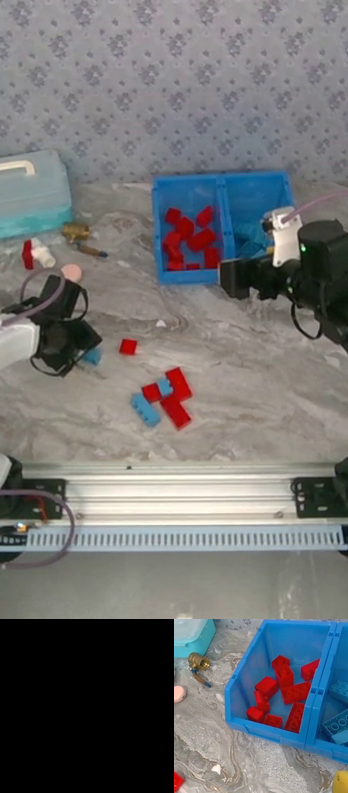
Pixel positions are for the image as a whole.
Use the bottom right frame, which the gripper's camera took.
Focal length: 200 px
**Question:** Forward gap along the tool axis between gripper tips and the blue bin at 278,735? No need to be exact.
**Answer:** Roughly 22 cm

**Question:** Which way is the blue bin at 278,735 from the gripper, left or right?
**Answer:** Right

